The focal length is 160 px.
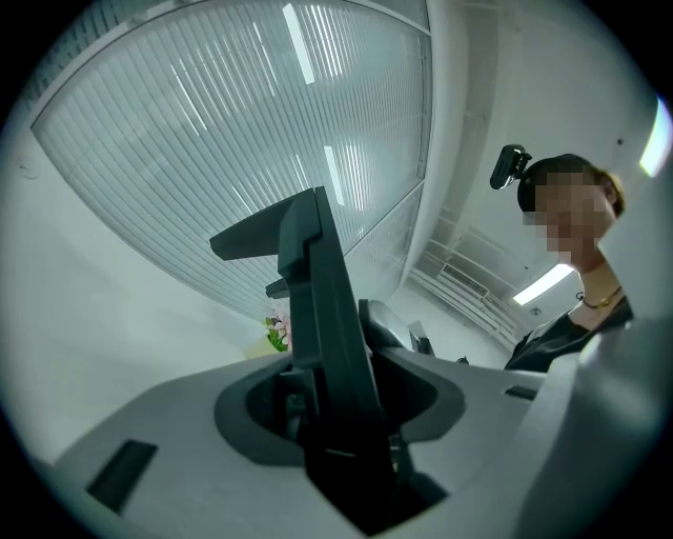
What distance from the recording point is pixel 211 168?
282 mm

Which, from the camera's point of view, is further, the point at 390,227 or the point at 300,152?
the point at 390,227

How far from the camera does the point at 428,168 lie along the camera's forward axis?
101.8 cm

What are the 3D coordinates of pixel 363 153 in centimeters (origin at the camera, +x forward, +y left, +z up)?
(58.0, -11.7, 49.8)

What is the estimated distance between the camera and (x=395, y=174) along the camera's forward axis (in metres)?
0.830

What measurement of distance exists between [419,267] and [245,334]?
10.311ft

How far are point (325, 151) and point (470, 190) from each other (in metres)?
2.210

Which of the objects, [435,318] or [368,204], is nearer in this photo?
[368,204]

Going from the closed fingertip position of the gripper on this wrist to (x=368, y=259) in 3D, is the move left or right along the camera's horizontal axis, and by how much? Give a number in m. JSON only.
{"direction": "right", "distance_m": 0.235}

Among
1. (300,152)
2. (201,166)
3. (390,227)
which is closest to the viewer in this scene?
(201,166)

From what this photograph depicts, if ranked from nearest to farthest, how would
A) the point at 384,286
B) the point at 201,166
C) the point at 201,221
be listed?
the point at 201,166, the point at 201,221, the point at 384,286

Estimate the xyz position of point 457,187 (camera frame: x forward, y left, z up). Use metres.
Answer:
(1.760, -1.714, 1.160)

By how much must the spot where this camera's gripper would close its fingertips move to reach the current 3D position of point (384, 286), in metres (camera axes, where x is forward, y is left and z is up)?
(1.872, -0.616, -0.156)

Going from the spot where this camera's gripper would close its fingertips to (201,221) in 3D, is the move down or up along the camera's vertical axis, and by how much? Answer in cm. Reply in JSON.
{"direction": "up", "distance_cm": 18.0}

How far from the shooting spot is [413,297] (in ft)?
9.423

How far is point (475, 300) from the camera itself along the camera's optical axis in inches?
82.25

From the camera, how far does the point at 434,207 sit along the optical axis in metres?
1.770

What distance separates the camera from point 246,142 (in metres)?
0.301

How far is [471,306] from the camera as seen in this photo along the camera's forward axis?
2.130 metres

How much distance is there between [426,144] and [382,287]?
1.551m

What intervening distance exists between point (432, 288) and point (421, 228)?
133.9cm

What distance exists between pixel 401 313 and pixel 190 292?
9.746 feet

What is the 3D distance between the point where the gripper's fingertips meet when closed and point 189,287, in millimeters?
480

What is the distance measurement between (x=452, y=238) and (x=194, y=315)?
3.019 meters

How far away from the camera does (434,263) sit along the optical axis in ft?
9.203

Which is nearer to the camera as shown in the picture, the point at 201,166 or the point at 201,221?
the point at 201,166

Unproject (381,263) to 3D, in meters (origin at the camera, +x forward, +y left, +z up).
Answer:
(1.412, -0.414, 0.062)
